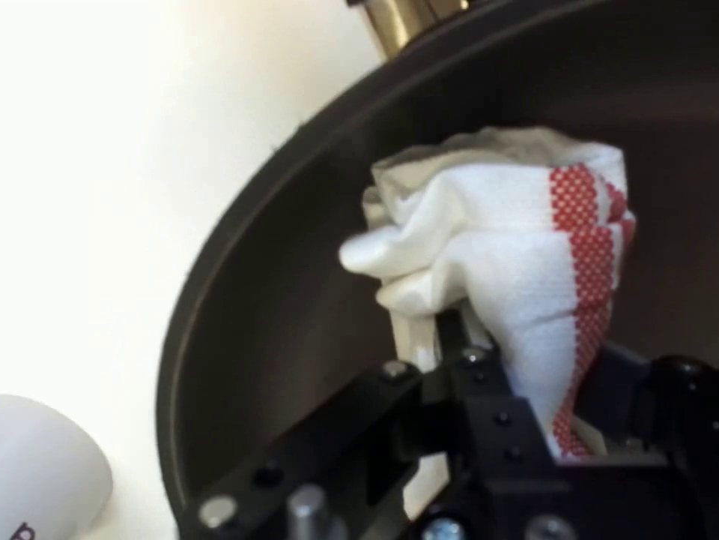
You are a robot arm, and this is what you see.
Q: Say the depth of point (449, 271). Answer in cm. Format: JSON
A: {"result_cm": 13.6}
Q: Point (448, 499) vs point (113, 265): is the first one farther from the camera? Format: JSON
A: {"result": false}
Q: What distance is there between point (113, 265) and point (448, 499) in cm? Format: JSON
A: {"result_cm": 18.1}
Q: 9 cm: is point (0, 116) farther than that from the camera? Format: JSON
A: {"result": true}
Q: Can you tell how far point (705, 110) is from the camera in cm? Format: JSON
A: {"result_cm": 15.5}
